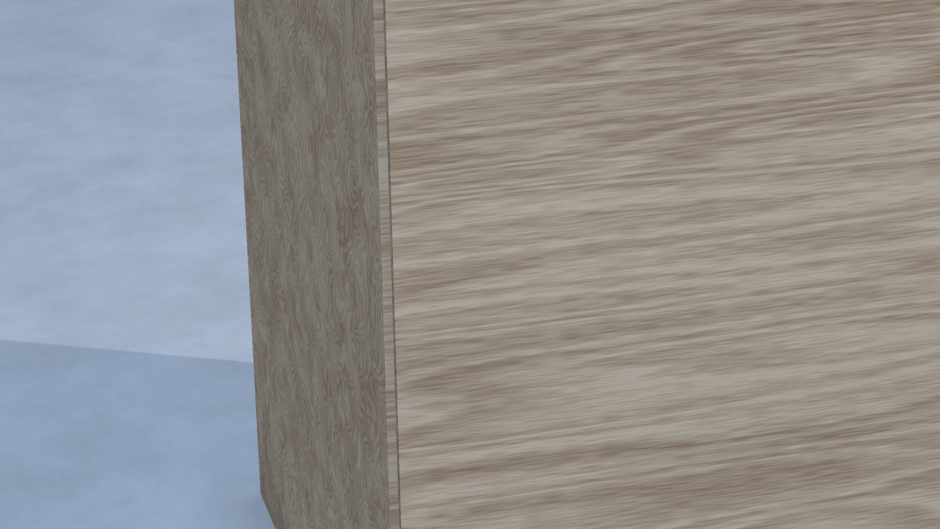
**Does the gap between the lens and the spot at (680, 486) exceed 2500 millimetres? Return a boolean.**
false

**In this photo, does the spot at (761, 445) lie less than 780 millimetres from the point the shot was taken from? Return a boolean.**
false

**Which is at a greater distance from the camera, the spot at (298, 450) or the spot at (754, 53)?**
the spot at (298, 450)

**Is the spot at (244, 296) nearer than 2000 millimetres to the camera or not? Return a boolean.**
true

